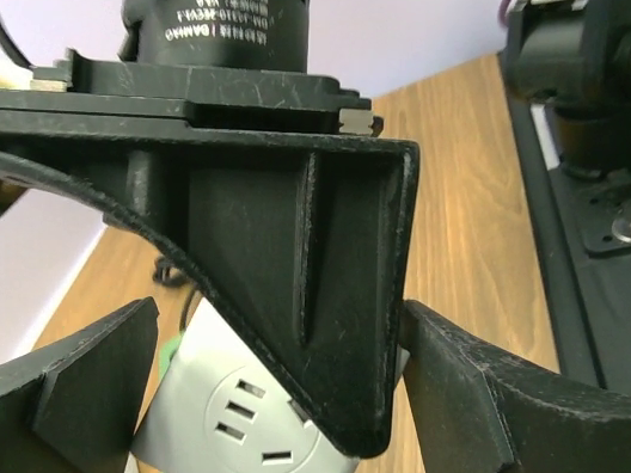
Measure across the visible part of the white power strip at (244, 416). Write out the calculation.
Actual size ≈ 5.8 cm
Edge pixels: (163, 376), (354, 471)
Size in pixels = √((354 − 163)² + (471 − 376)²) = 213 px
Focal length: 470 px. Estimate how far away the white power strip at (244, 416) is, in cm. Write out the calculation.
Distance = focal length × actual size / size in pixels = 470 × 5.8 / 213 = 12.8 cm
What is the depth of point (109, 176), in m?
0.11
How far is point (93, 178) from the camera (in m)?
0.11
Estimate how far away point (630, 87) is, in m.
0.29
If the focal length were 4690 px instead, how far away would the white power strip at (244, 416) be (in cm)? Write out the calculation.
Distance = focal length × actual size / size in pixels = 4690 × 5.8 / 213 = 127.7 cm
